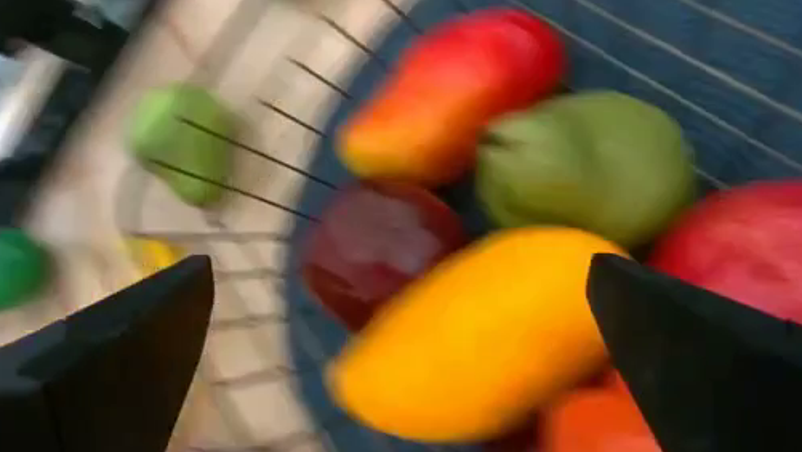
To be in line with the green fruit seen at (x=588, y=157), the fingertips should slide 7.4 centimeters to the right.
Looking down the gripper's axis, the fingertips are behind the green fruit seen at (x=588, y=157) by 7.9 centimeters.
